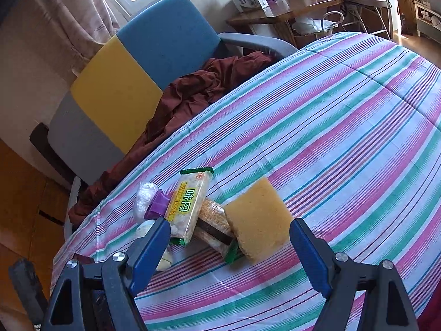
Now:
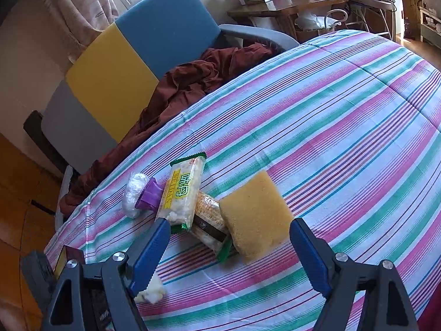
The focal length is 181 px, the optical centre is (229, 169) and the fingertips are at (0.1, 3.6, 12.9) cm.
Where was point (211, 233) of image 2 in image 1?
[218, 237]
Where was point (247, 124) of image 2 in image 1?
[249, 133]
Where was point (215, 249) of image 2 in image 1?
[222, 252]
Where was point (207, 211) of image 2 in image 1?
[213, 217]
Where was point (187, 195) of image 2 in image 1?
[189, 212]
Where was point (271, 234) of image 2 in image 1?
[273, 237]
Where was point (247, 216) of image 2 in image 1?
[250, 221]
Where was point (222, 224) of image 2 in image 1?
[228, 228]
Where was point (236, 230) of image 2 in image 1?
[240, 233]
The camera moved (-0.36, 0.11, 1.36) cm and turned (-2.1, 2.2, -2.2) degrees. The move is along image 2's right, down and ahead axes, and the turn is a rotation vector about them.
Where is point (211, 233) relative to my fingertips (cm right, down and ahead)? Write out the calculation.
Same point in image 1: (218, 237)
Lens distortion: small
Without the rotation = (218, 237) rotated by (2.1, -2.2, 2.2) degrees = (209, 229)
Disparity in y = 229 - 233 = -4 px, too small to triangulate
Depth by eye ≈ 18.2 cm
Right of the camera ≈ -1.9 cm
Down from the camera ≈ 6.7 cm
From the fingertips = (right, down, depth) - fingertips = (-1.9, 6.7, 18.2) - (0.1, 3.6, 12.9) = (-2.0, 3.1, 5.3) cm
If I closed now, would that point be between the fingertips? no
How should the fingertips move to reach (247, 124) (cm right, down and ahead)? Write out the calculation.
Same point in image 1: (249, 133)
Lens distortion: small
Without the rotation = (249, 133) rotated by (2.1, -2.2, 2.2) degrees = (244, 127)
Disparity in x = 244 - 247 = -3 px, too small to triangulate
Depth by eye ≈ 26.5 cm
Right of the camera ≈ 2.7 cm
Down from the camera ≈ -6.8 cm
From the fingertips = (right, down, depth) - fingertips = (2.7, -6.8, 26.5) - (0.1, 3.6, 12.9) = (2.6, -10.4, 13.6) cm
If I closed now, would that point be between the fingertips? no
